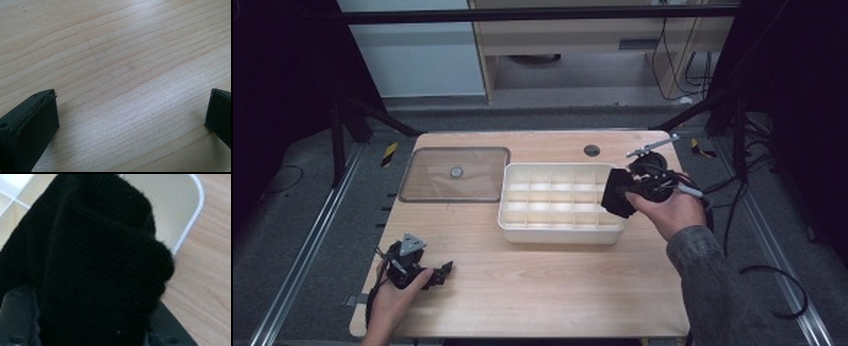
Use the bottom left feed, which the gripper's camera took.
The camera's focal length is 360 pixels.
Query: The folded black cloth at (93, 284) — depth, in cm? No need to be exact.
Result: About 8 cm from the camera.
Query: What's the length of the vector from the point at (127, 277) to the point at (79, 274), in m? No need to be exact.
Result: Approximately 0.01 m.
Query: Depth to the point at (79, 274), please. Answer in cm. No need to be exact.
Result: About 8 cm.
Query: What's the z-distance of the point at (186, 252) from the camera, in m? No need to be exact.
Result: It's about 0.32 m away.
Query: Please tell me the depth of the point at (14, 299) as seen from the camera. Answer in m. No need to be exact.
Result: 0.09 m, roughly.
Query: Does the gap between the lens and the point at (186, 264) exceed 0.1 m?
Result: Yep
